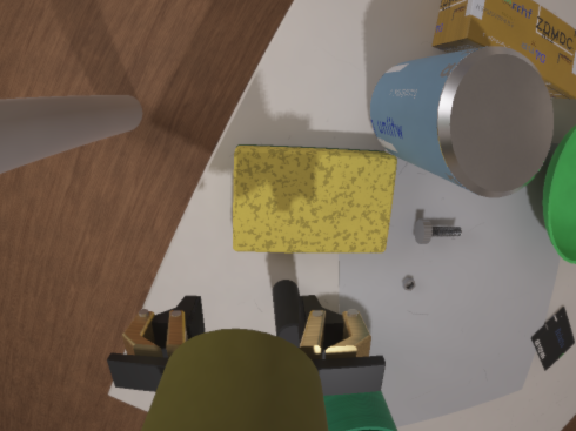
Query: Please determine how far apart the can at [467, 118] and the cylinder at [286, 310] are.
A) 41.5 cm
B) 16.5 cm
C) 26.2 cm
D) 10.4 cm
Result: B)
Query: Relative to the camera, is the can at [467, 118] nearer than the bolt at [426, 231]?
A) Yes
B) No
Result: A)
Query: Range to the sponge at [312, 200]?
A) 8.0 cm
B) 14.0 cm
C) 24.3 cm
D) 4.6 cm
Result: C)
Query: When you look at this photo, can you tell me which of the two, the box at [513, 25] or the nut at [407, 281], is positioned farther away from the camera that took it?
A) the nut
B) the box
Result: A)
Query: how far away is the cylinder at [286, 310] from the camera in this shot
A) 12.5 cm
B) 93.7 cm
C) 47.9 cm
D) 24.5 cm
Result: D)
